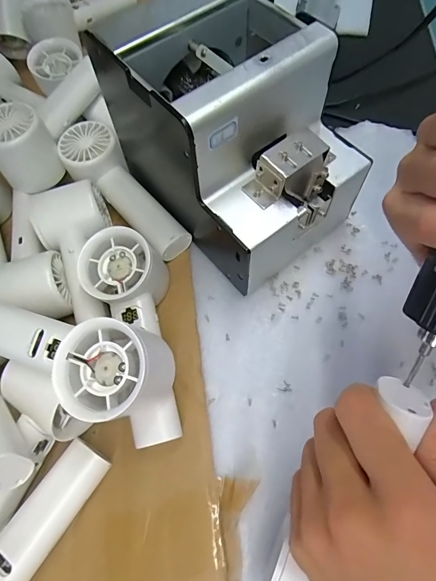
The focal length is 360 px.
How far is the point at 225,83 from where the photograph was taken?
217mm

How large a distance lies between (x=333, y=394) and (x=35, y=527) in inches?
8.61

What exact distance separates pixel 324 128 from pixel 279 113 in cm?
4.6

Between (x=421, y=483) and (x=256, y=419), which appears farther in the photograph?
(x=256, y=419)

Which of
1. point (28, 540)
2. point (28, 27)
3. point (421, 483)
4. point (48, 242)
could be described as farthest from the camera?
point (28, 27)

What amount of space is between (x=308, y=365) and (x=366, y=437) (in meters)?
0.131

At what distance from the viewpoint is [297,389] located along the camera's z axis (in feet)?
0.913

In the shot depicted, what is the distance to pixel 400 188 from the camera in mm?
175

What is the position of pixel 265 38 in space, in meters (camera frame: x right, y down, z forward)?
(0.036, -0.192, 0.276)

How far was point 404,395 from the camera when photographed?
0.563 feet

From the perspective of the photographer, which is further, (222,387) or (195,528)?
(222,387)

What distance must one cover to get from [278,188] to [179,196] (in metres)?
0.106

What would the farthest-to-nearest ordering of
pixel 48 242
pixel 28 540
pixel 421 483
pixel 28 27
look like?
pixel 28 27 → pixel 48 242 → pixel 28 540 → pixel 421 483

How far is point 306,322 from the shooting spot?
0.986 ft

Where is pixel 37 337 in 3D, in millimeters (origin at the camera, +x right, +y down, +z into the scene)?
(-115, 30, 232)

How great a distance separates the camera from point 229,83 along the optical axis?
217 mm

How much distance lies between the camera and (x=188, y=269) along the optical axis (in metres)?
0.329

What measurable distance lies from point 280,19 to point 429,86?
0.259 metres

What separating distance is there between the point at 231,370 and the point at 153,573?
140 millimetres

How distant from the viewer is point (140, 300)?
274mm

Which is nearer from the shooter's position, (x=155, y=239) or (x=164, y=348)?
(x=164, y=348)

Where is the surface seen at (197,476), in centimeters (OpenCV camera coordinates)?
(-1.4, 12.8, 24.9)

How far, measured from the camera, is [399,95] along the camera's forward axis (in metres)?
0.406
